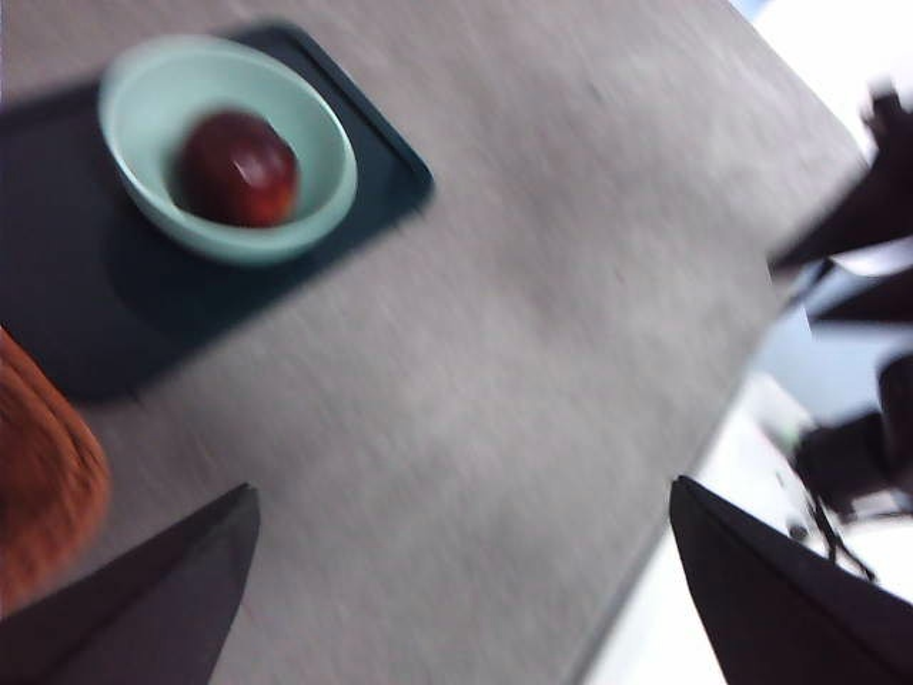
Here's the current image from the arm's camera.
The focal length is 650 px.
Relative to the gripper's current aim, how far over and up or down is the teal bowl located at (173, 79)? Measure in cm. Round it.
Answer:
16 left, 8 up
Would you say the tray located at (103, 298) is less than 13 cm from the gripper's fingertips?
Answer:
no
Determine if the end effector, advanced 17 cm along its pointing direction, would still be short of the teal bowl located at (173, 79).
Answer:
yes
